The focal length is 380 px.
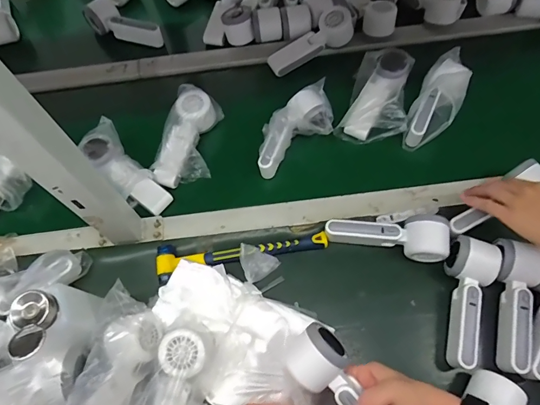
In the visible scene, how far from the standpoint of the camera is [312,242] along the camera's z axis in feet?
1.800

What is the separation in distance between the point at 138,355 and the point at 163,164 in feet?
0.937

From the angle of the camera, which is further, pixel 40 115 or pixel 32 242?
pixel 32 242

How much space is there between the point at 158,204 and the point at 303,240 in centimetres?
23.0

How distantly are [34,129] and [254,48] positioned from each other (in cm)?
48.5

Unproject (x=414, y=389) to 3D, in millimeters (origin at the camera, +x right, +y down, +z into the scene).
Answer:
(150, 194, 398)

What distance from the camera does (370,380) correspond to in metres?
0.427

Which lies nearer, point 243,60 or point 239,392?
point 239,392

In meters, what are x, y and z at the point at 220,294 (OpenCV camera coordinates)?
(-0.064, 0.120, 0.497)

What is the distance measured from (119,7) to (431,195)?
0.735 m

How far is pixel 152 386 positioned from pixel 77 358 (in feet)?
0.286

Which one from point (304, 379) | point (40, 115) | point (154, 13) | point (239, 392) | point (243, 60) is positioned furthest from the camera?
point (154, 13)

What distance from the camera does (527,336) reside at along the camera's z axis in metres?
0.464

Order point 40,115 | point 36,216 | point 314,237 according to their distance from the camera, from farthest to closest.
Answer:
point 36,216 → point 314,237 → point 40,115

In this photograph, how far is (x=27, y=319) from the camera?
0.382 m

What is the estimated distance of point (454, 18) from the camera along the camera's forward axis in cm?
71.4

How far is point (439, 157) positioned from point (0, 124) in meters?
1.291

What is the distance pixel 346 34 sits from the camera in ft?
2.300

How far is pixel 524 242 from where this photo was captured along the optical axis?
49.1 centimetres

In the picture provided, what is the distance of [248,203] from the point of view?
0.713 m

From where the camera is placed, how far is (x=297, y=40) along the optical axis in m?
0.720

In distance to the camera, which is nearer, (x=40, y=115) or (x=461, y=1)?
(x=40, y=115)

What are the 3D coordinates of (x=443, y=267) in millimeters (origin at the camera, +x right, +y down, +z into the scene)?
(240, 90, 532)
